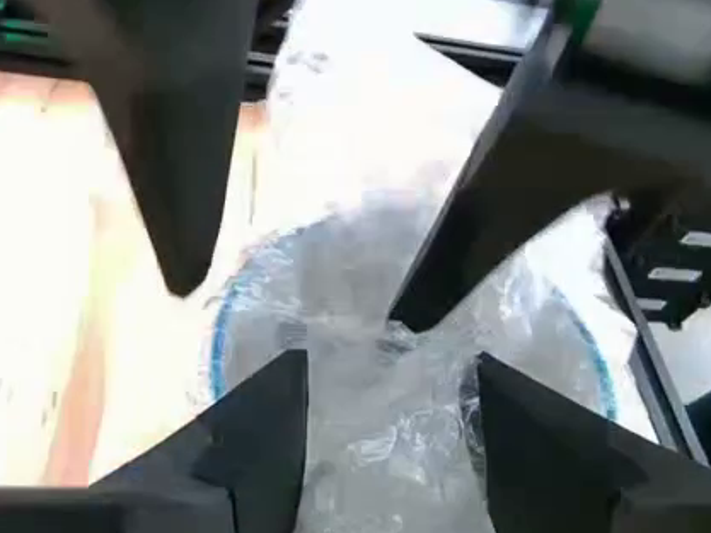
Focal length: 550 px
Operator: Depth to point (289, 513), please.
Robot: roughly 85 mm
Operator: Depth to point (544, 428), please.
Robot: roughly 73 mm
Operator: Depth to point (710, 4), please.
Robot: roughly 64 mm
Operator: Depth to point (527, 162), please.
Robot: roughly 85 mm
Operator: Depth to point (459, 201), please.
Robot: roughly 93 mm
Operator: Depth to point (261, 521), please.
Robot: roughly 68 mm
